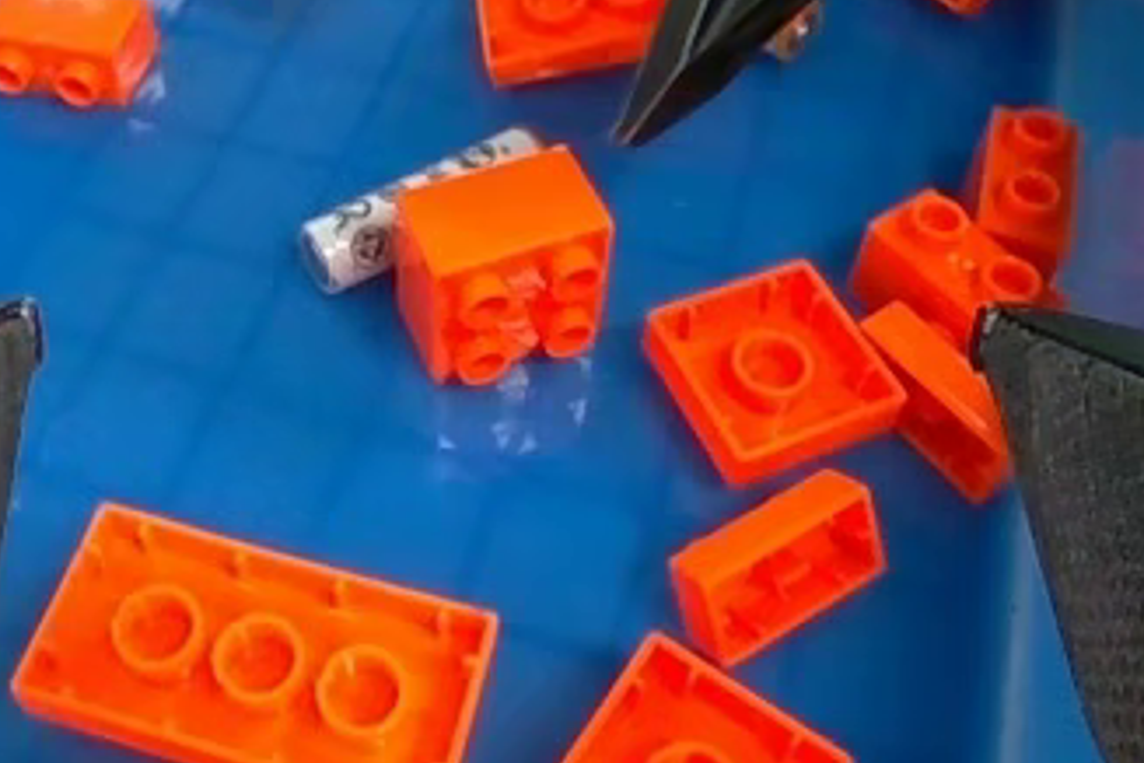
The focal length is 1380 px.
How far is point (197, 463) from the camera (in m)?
0.213
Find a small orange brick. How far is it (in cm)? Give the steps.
Pixel: (502, 264)
Edge pixels: (401, 298), (610, 238)
Size in the image = √((610 - 401)² + (298 - 238)²) = 217 px
Actual size ≈ 3.4 cm
Depth = focal length × actual size / size in the image = 1380 × 3.4 / 217 = 21.6 cm
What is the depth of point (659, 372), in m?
0.223
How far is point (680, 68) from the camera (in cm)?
20.5
